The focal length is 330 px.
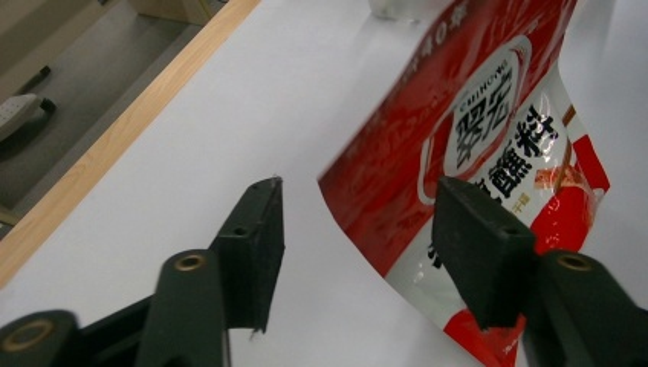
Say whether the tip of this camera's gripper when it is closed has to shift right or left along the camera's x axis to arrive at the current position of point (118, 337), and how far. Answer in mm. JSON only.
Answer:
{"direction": "left", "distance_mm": 50}

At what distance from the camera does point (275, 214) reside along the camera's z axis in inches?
3.64

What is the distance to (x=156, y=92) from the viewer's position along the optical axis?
0.455 metres

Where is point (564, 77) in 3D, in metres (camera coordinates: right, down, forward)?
(0.220, -0.096, 0.298)

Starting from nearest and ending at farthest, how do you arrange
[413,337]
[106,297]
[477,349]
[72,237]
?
[477,349] → [413,337] → [106,297] → [72,237]

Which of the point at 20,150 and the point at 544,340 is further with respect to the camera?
the point at 20,150

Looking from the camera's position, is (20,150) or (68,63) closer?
(20,150)

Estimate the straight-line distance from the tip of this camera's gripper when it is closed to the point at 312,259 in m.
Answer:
0.164

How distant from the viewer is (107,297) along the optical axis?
0.290 meters

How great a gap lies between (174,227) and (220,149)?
3.60 inches

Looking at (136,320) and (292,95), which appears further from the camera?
(292,95)

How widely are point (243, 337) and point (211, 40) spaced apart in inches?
16.47

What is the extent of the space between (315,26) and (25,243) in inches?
16.59

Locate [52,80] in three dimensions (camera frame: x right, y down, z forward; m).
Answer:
(-1.365, -0.518, 1.658)

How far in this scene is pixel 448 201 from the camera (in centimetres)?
9.0

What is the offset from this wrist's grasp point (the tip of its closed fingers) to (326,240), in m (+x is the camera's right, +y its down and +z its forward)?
(-0.008, 0.041, 0.159)

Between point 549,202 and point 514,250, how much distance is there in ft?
0.579

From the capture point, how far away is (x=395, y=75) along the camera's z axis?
345mm

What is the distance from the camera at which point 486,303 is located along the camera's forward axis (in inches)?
2.85

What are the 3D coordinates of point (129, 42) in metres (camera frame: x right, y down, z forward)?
(-0.993, -0.721, 1.683)

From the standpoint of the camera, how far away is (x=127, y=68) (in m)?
1.564

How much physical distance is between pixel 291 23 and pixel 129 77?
4.664 ft

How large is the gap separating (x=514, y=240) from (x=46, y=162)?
5.722ft

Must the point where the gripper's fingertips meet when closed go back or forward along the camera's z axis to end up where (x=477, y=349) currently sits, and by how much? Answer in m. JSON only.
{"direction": "forward", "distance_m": 0.085}

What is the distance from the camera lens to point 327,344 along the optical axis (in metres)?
0.232

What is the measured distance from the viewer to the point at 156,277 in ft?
0.951

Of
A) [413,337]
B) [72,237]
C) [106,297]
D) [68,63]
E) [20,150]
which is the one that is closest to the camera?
[413,337]
